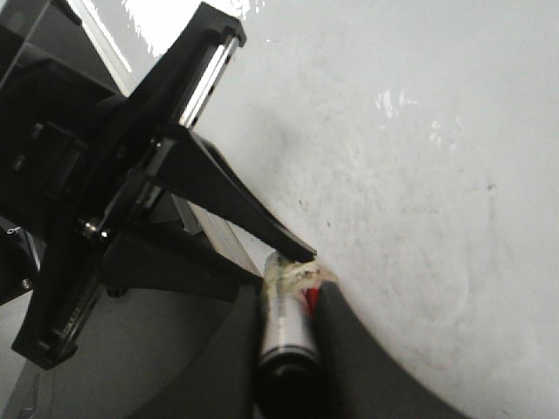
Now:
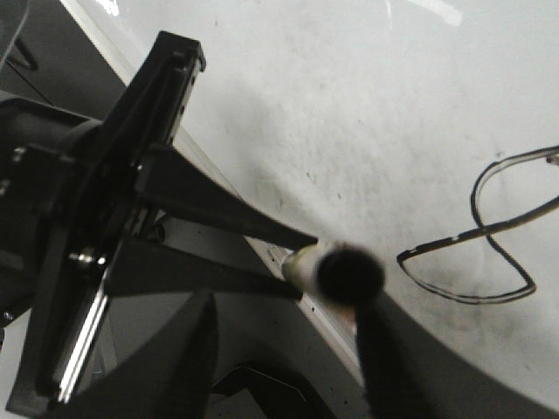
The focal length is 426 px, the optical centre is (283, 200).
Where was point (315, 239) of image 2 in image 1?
moved
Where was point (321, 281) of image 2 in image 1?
moved
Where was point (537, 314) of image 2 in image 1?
[519, 352]
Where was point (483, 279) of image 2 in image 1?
[466, 314]
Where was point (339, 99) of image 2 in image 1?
[342, 130]
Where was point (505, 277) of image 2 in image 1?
[489, 311]
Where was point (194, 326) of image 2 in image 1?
on the gripper
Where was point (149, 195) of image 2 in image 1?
moved
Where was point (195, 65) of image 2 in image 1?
moved
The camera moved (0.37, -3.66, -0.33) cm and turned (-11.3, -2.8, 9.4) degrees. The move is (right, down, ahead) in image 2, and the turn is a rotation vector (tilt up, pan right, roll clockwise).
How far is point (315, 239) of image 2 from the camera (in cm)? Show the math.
Same point in image 1: it moved, so can't triangulate
Depth: about 17.2 cm
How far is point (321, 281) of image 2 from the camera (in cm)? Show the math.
Same point in image 1: it moved, so can't triangulate
Depth: about 10.1 cm
